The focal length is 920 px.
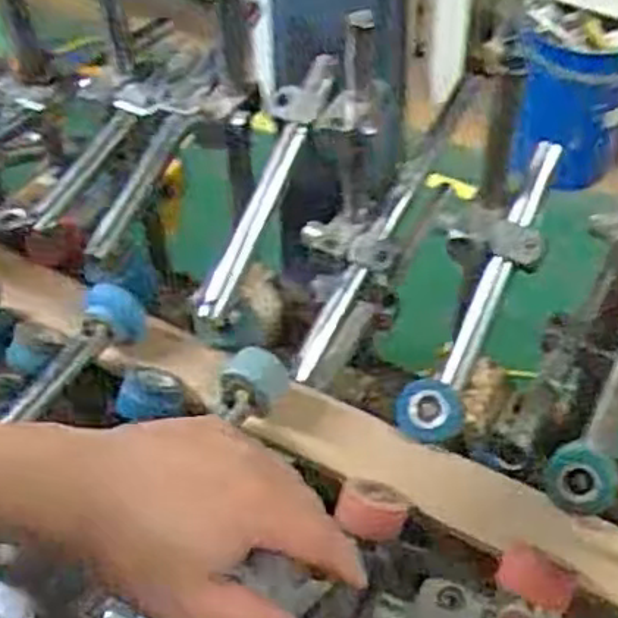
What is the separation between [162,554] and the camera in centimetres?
39.8

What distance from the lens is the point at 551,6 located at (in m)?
2.203

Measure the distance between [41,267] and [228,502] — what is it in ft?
1.754

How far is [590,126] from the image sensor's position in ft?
7.896

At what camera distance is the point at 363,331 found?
3.074ft

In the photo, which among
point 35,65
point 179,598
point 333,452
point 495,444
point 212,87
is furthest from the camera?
point 35,65

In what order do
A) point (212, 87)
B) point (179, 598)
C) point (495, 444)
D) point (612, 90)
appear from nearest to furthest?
point (179, 598)
point (495, 444)
point (212, 87)
point (612, 90)

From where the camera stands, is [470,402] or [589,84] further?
[589,84]

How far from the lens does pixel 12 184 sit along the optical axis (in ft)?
3.552

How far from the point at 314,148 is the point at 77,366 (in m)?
0.278

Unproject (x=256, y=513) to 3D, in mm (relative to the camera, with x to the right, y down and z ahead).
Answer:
(-23, 91, 411)

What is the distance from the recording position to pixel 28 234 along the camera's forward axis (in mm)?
878

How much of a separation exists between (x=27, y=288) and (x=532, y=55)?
180.0 cm

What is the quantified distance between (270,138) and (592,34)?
5.277 ft

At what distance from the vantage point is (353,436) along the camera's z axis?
718mm

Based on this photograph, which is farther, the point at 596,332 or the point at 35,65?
the point at 35,65

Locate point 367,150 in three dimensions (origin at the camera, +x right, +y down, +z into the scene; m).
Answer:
(0.052, -0.140, 0.810)

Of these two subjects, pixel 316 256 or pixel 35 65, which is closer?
pixel 316 256

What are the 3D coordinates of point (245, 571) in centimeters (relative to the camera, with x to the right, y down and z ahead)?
(-2.8, 11.5, 40.4)

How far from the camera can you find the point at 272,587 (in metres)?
0.411

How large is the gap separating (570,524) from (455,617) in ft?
0.841

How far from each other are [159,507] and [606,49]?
2.057m

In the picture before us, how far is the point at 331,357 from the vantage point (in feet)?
3.046
